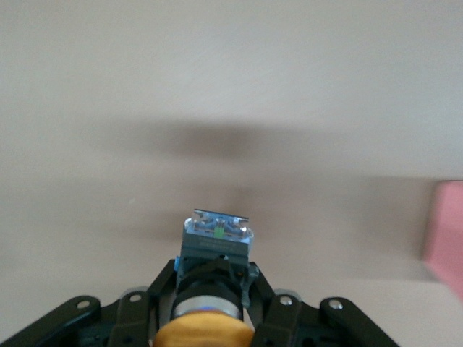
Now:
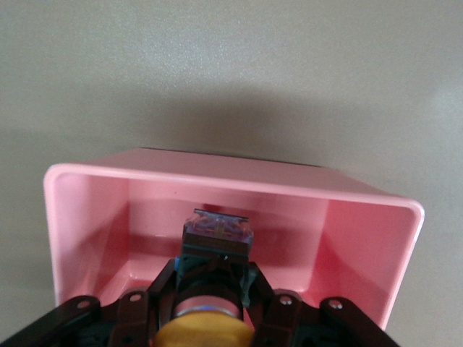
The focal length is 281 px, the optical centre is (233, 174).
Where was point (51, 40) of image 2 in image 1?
[410, 117]
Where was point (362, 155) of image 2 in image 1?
out of view
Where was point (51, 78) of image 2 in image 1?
[405, 139]
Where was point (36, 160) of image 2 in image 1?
[386, 189]
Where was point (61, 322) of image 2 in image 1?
on the gripper
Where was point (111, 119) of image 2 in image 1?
[436, 160]
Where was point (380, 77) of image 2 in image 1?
out of view
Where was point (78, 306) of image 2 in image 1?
on the gripper
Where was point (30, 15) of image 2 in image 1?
[402, 105]
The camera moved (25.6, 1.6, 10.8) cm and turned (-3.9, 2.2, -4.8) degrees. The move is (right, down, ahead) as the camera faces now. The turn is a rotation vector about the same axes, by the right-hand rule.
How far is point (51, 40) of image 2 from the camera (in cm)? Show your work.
In image 1: (410, 117)
Lens distortion: small
Without the rotation = (410, 117) rotated by (3.9, -2.2, 4.8) degrees = (403, 113)
Shift in x = 403 - 51 = 352 px
Pixels from centre = 403 - 233 = 170 px
Depth = (focal length × move right - pixels from centre × move ahead) / shift = (281 × 25.6 - 170 × 10.8) / 352 = (7193.6 - 1836) / 352 = 5357.6 / 352 = 15.2 cm
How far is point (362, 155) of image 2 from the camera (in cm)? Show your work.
In image 1: out of view, so can't triangulate
Depth ≈ 17.6 cm
